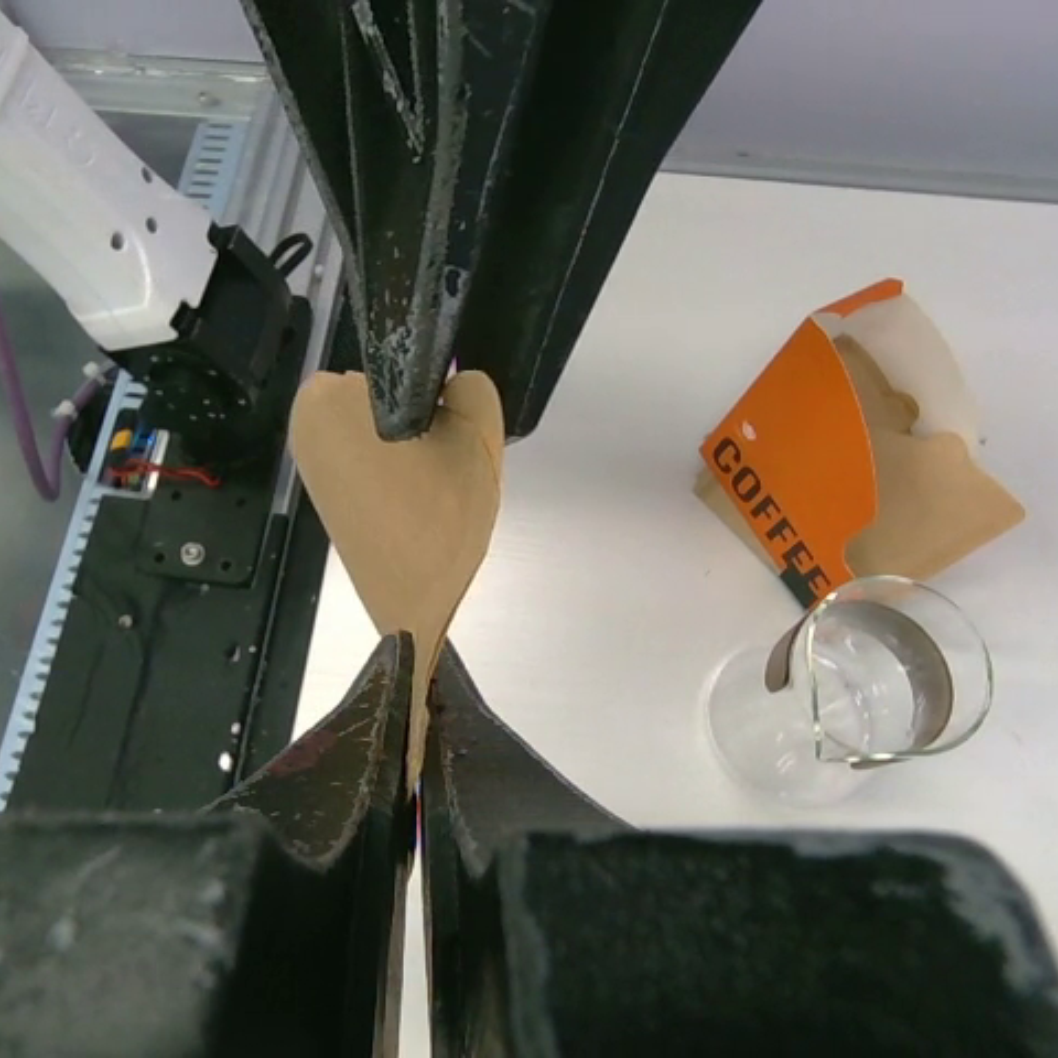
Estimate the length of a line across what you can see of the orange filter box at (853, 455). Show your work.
Physical size ≈ 13.5 cm
Endpoints: (734, 528), (964, 389)
Size in the image = √((964 − 734)² + (528 − 389)²) = 269 px
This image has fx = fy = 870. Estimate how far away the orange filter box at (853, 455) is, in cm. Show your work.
Depth = focal length × physical size / size in the image = 870 × 13.5 / 269 = 43.7 cm
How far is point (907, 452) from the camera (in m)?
0.432
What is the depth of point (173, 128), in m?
0.635
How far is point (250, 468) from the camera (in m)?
0.516
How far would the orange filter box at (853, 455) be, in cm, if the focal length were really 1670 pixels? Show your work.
Depth = focal length × physical size / size in the image = 1670 × 13.5 / 269 = 83.8 cm
